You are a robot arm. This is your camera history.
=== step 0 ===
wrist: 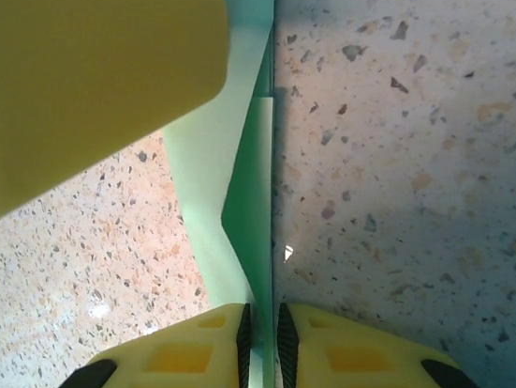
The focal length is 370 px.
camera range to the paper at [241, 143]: 9.0 cm
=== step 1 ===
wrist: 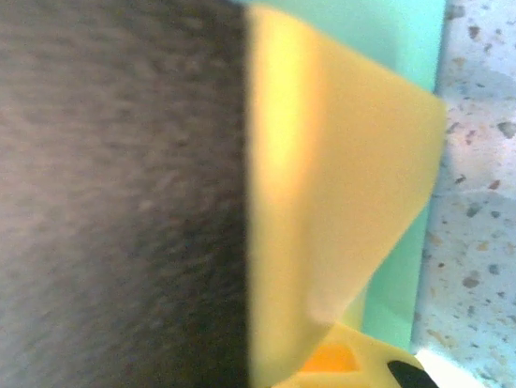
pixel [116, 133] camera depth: 2.4 cm
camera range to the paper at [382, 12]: 8.0 cm
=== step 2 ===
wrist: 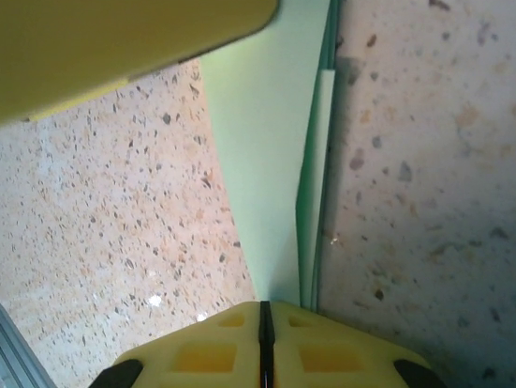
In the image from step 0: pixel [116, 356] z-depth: 6.4 cm
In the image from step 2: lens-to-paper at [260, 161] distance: 8.7 cm
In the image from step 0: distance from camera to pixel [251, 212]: 9.2 cm
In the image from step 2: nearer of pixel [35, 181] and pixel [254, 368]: Pixel [254, 368]
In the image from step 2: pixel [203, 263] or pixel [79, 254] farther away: Pixel [79, 254]
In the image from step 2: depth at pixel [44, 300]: 22.0 cm
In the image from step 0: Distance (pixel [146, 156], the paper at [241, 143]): 3.9 cm
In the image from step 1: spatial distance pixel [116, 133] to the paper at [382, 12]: 7.7 cm
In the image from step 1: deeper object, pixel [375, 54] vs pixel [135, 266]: Pixel [375, 54]
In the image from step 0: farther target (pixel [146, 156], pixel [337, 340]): Pixel [146, 156]
